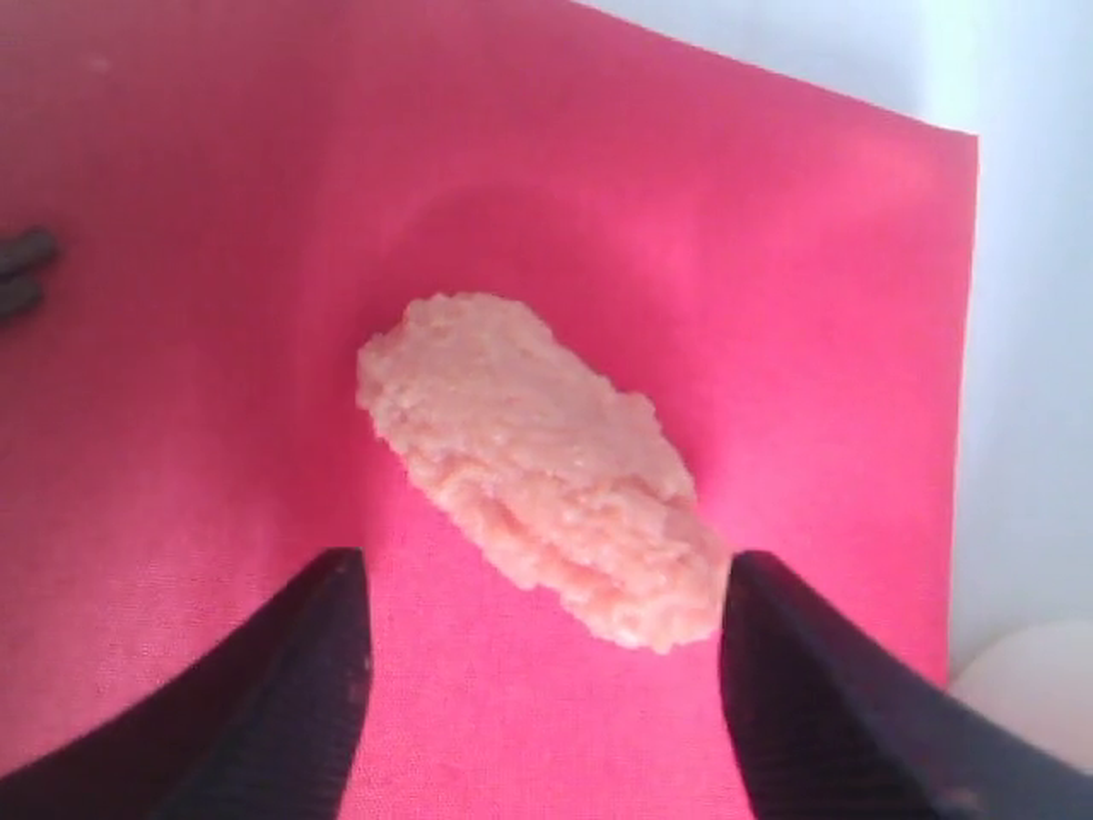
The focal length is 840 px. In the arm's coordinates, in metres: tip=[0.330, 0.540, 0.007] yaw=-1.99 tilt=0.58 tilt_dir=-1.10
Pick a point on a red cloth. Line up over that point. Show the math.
Red cloth: pixel (207, 429)
Spot straight below the gripper: (521, 592)
Error right in the picture ~ -0.045 m
Error up in the picture ~ 0.024 m
Picture right, in the arm's axes = (cos(yaw), sin(yaw)) = (cos(-1.99), sin(-1.99)) = (-0.407, -0.913)
Picture up, in the arm's axes = (-sin(yaw), cos(yaw)) = (0.913, -0.407)
Move = error right * picture right + error up * picture up = -0.045 * (-0.407, -0.913) + 0.024 * (0.913, -0.407) = (0.040, 0.031) m
Goal = tip + move = (0.330, 0.540) + (0.040, 0.031) = (0.370, 0.571) m
Distance to move = sqrt(0.040**2 + 0.031**2) = 0.051 m
Lined up before moving (within 0.02 m)? 0.051 >= 0.02, so no
